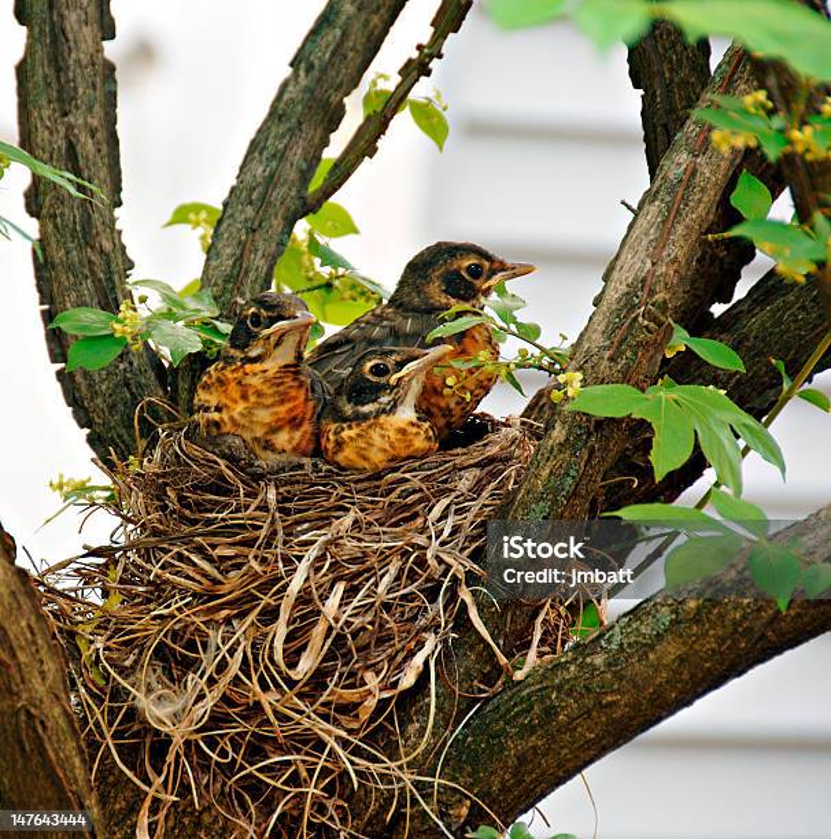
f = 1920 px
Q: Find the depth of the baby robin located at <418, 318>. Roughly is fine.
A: 617 millimetres or so.
